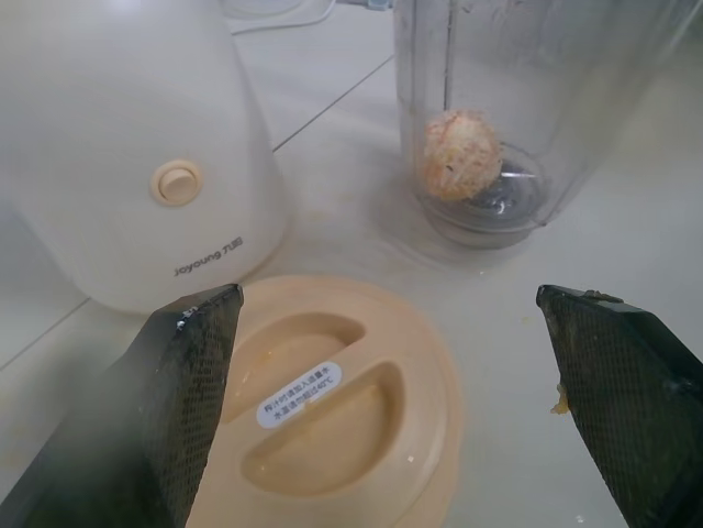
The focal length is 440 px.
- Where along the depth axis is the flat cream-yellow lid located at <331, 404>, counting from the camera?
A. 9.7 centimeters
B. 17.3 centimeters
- B. 17.3 centimeters
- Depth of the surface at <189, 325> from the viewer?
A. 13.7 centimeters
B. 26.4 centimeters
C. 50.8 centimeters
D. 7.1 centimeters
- D. 7.1 centimeters
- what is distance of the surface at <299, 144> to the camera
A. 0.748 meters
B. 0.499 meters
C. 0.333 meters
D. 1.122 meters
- C. 0.333 meters
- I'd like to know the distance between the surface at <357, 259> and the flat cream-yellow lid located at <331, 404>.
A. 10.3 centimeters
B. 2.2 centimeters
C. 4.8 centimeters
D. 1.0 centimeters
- A. 10.3 centimeters
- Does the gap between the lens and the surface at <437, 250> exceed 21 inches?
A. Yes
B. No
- B. No
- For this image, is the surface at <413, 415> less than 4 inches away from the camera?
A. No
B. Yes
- A. No
